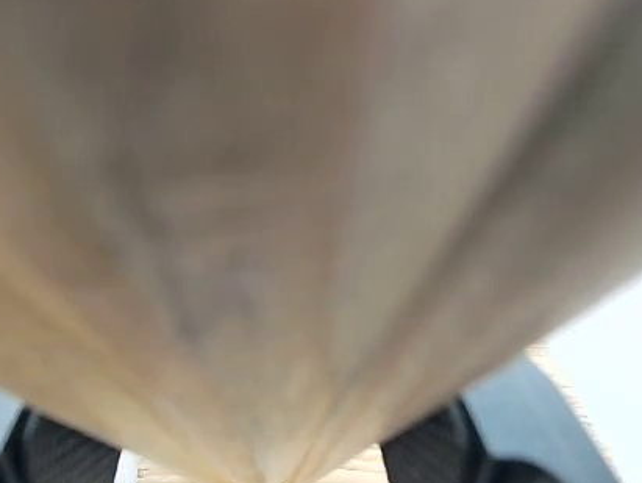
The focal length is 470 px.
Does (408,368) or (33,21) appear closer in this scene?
(33,21)

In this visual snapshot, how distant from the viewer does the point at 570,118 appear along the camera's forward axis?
0.047 m

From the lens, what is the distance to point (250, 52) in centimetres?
3.9

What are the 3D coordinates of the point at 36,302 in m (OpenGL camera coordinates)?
(-0.032, -0.007, -0.050)

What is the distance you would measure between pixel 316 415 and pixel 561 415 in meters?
0.031

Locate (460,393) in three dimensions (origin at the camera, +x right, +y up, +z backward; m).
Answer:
(0.018, -0.020, -0.068)

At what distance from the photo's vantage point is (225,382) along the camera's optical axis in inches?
2.51

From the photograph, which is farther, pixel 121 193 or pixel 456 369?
pixel 456 369

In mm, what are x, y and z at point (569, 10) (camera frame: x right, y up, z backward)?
(21, 20, -43)

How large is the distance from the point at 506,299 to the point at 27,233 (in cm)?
5.5

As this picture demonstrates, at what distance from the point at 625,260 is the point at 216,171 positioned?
4.9 cm

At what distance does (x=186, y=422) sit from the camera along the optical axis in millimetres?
69

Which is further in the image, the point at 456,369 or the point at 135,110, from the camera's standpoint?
the point at 456,369

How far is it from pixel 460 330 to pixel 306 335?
0.064ft

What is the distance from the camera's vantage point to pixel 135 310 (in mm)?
53

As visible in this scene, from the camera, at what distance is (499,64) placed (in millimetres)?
44

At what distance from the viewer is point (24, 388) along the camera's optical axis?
0.058m

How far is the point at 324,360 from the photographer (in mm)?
63

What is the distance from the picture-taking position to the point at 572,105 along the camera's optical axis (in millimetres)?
47

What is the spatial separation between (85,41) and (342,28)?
0.071 feet

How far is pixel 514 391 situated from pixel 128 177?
0.177 feet
